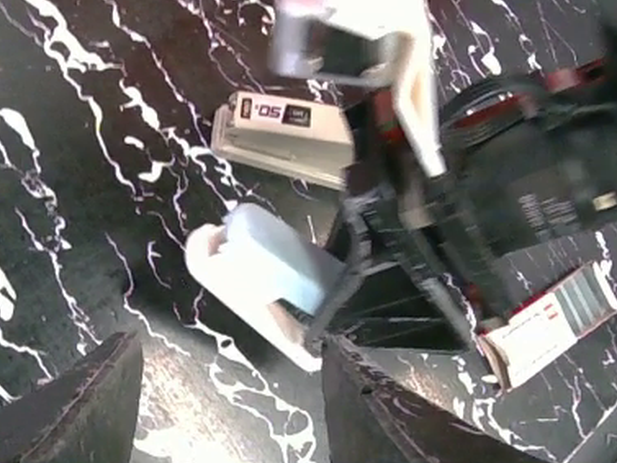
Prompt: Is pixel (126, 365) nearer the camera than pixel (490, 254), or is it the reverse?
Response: Pretty sure it's pixel (126, 365).

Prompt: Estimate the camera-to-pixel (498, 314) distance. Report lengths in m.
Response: Approximately 0.263m.

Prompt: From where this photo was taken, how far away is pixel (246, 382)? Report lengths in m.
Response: Depth: 0.357m.

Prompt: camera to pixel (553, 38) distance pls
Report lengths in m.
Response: Roughly 0.547m.

